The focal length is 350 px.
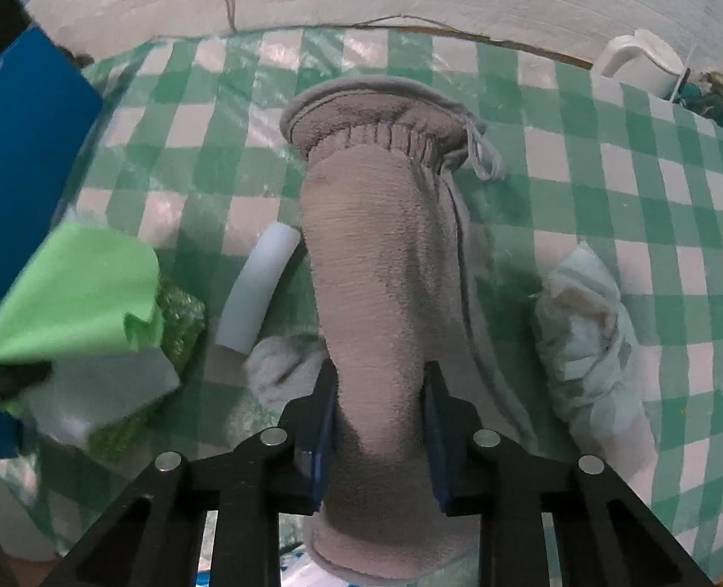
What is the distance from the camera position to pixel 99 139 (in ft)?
0.618

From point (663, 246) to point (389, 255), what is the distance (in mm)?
204

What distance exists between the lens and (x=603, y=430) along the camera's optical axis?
122 mm

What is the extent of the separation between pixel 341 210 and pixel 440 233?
1.43 inches

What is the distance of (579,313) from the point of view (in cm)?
12.7

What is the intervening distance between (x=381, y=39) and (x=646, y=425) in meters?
0.278

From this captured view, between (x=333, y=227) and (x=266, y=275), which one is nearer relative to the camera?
(x=333, y=227)

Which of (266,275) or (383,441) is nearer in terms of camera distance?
(383,441)

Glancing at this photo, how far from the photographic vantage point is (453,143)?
0.418ft

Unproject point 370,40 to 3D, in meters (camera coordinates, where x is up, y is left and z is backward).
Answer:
(0.167, -0.004, -0.189)

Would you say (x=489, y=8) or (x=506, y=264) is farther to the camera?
(x=489, y=8)

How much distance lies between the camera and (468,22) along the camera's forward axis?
0.571 m

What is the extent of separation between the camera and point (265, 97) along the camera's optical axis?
19.5 cm

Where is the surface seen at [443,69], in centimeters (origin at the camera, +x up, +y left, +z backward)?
(14.3, -5.0, -18.7)

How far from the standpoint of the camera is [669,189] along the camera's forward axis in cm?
17.3

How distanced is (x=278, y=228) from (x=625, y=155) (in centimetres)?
23.3

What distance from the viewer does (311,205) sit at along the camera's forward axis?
0.114 metres

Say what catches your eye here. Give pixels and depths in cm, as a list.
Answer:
- checked tablecloth (652, 201): 17.5 cm
- white tube (256, 289): 16.9 cm
- grey mitten (390, 309): 10.4 cm
- crumpled white cloth (589, 337): 12.5 cm
